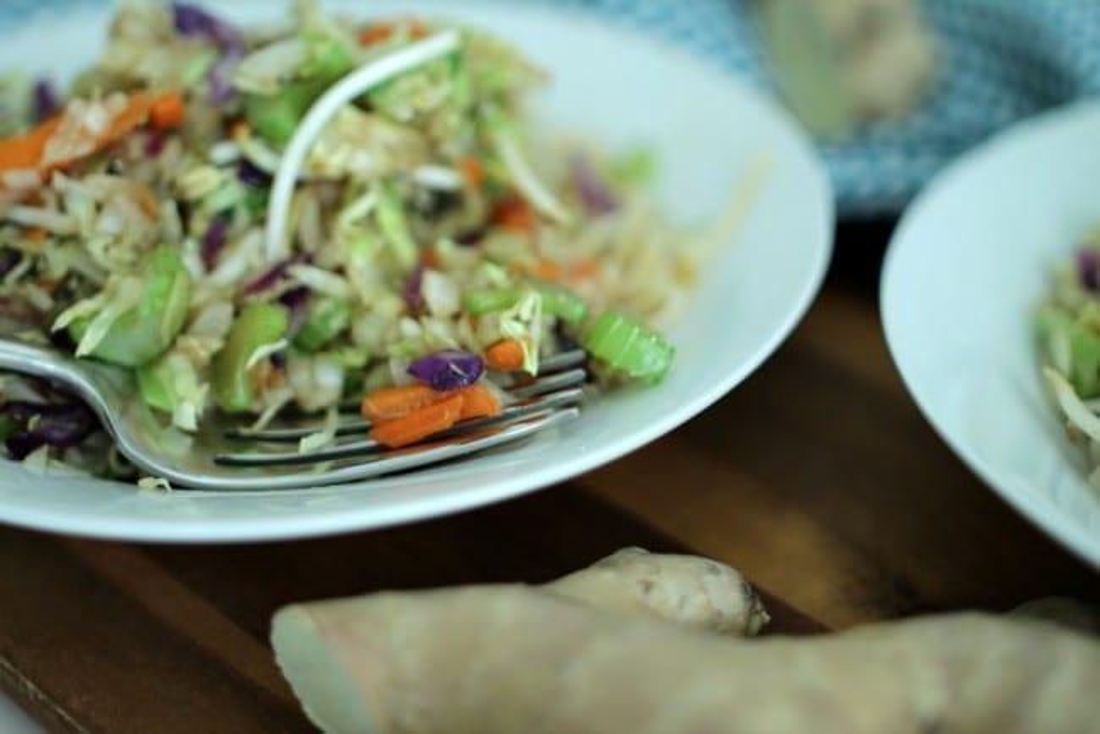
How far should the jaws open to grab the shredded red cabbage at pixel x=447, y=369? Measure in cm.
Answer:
About 0.6 cm
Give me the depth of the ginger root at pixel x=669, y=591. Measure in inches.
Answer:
About 10.5 in
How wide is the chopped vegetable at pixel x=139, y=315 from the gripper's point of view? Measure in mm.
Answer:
About 12 mm
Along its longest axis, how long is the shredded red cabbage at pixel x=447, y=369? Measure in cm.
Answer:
About 1.2 cm
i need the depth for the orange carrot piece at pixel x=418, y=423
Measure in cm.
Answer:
About 28.9 cm
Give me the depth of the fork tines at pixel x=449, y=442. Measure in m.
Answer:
About 0.289 m
